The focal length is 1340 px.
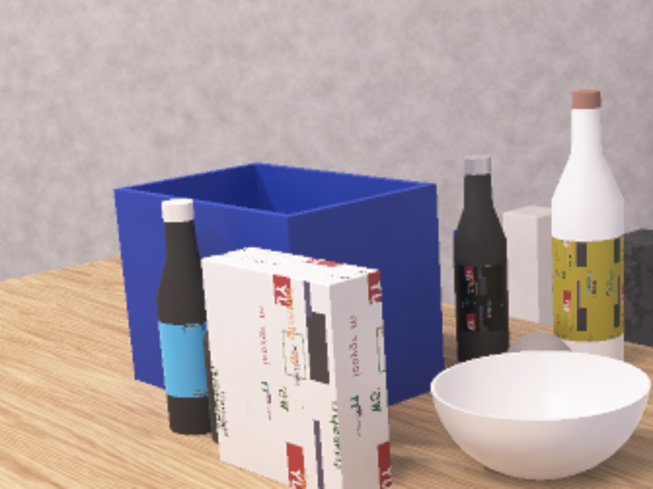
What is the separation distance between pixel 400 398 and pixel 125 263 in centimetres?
34.7

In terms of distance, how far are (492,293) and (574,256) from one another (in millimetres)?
112

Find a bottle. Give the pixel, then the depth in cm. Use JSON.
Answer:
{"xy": [184, 322], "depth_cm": 130.8}

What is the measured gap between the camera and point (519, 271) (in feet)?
8.766

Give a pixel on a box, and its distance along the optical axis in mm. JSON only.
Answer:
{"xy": [299, 371], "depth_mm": 1142}

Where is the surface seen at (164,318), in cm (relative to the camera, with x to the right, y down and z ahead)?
(-15.9, 7.3, 131.6)

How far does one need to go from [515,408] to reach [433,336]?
17.0 centimetres

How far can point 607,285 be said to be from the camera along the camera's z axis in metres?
1.409

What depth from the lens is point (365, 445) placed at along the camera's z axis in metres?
1.141

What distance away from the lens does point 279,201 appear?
1.575 m

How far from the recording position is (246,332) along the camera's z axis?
118.7 cm

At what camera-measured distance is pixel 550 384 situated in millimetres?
1272

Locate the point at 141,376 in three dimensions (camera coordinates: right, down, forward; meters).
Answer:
(-0.210, 0.151, 1.518)

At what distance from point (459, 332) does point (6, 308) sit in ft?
2.357

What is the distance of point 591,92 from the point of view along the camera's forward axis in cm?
138.8

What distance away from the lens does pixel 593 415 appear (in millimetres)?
1095
